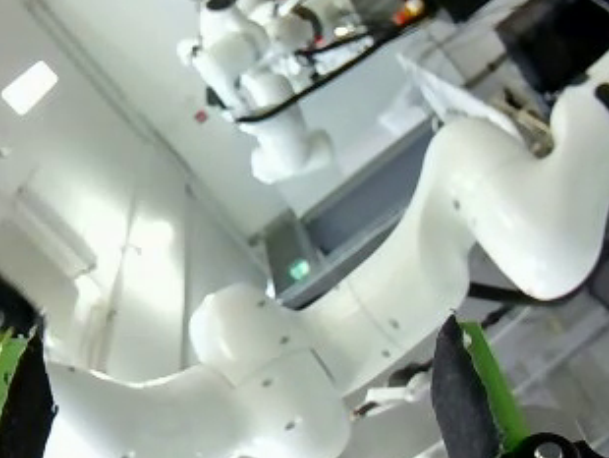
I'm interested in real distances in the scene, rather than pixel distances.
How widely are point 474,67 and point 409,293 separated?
2.465m

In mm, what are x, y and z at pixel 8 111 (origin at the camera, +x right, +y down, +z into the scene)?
(-1597, -630, 3646)

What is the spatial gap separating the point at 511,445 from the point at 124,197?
14.487ft

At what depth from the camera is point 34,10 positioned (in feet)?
16.572

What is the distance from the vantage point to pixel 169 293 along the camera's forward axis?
4.085 metres

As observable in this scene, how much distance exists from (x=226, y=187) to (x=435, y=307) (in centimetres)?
539.6

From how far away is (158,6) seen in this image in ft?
17.934

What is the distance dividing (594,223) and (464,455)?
0.651 meters

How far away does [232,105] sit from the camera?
1.556 metres

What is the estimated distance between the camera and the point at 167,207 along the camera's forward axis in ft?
16.334

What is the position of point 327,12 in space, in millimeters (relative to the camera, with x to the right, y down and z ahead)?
(76, -620, 2026)

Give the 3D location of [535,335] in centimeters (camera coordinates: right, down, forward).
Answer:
(112.1, 51.9, 335.5)

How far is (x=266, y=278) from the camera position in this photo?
5.805 m

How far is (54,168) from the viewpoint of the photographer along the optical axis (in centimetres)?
373.5

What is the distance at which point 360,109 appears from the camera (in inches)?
104.24

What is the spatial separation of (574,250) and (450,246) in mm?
129

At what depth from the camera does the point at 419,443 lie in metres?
3.408

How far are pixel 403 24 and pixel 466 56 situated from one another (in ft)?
4.122

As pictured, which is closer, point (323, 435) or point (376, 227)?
point (323, 435)
